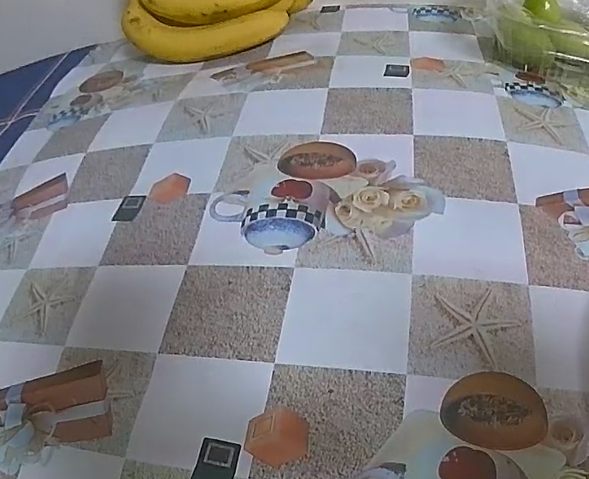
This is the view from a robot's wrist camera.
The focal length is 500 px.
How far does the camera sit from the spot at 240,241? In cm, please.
30.6 cm
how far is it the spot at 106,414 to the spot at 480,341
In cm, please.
20.0 cm
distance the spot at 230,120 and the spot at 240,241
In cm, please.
13.4 cm
